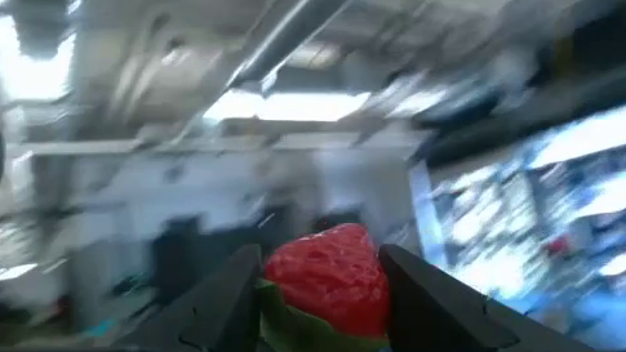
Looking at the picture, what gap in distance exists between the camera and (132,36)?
302.2 centimetres

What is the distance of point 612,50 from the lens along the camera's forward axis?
13.107ft

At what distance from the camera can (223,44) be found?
330.4 centimetres

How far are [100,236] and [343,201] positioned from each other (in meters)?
2.539

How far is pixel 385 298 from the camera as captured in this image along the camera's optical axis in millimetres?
92

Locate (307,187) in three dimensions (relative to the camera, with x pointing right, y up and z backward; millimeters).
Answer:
(-63, -133, -4649)

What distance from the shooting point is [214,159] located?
4.371 meters

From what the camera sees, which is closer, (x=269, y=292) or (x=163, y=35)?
(x=269, y=292)

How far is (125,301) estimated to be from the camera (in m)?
3.547

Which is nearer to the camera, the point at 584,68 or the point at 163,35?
the point at 163,35

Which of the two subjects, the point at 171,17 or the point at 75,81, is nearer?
the point at 171,17

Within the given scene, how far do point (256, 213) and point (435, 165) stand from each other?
7.411ft

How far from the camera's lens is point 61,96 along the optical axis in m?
3.320

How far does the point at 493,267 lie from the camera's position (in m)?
4.422

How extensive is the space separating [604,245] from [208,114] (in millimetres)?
3873

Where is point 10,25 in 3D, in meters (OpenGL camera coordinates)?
(-2.014, 1.008, -2.681)

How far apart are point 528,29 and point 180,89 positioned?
3157 mm
